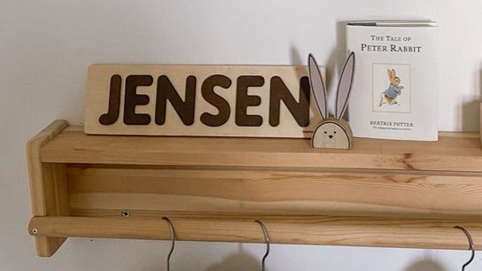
If you measured the rabbit ear cutout seen at (345, 85) with a tape, what would you get along its longest side? Use cm. Round it. Number only.
Answer: 8
How far from the camera would you say the wooden bunny figure seen at (329, 121) is? Use cm. Round it. Number only.
Answer: 128
